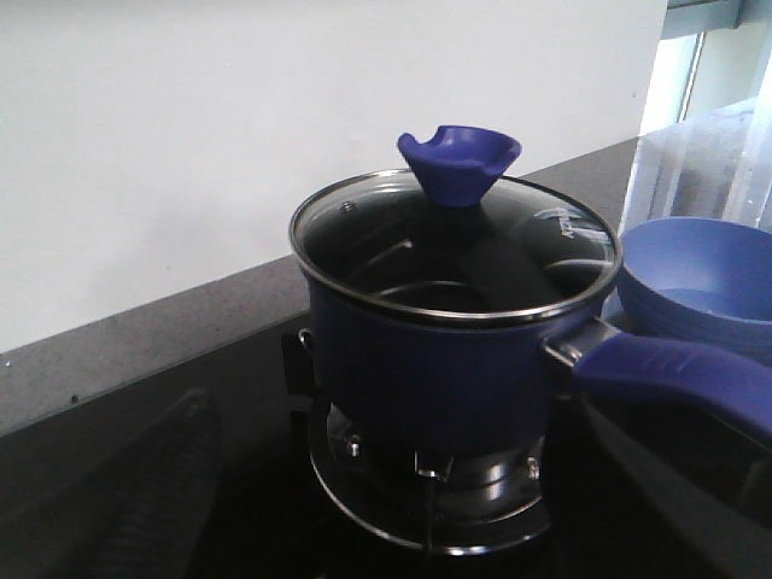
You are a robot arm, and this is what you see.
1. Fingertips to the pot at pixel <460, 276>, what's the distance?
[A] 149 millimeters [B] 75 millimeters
A
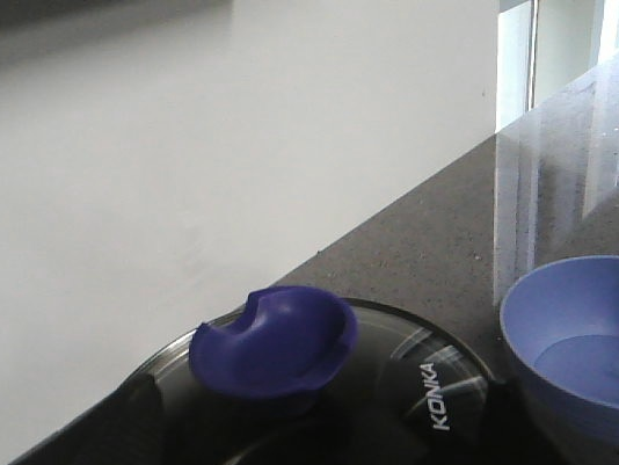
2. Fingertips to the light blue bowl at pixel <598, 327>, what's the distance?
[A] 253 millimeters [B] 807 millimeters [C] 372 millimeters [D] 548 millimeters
C
